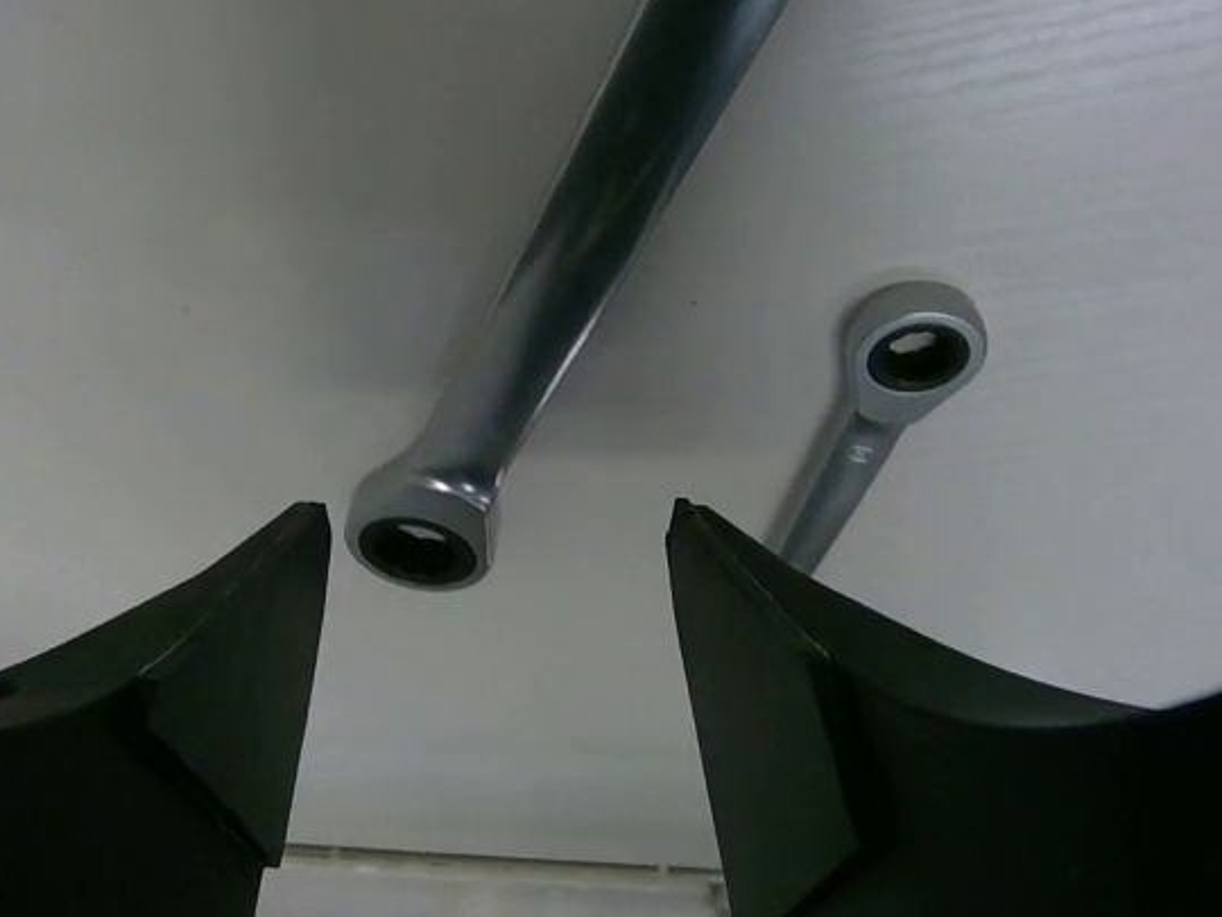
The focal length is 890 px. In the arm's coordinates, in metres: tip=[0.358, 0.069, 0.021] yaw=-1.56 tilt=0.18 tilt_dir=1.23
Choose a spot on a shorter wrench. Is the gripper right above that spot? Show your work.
Shorter wrench: at (908, 361)
Spot straight below the gripper: (526, 380)
Gap right in the picture ~ 0.066 m
Gap up in the picture ~ 0.014 m
Picture right, in the arm's axes = (cos(yaw), sin(yaw)) = (cos(-1.56), sin(-1.56)) = (0.011, -1.000)
Picture up, in the arm's axes = (-sin(yaw), cos(yaw)) = (1.000, 0.011)
Move = gap right * picture right + gap up * picture up = 0.066 * (0.011, -1.000) + 0.014 * (1.000, 0.011) = (0.015, -0.066) m
New position = tip + move = (0.358, 0.069) + (0.015, -0.066) = (0.373, 0.003) m
Length of the move = sqrt(0.015**2 + (-0.066)**2) = 0.068 m
Lined up (within 0.02 m)? 0.068 >= 0.02, so no
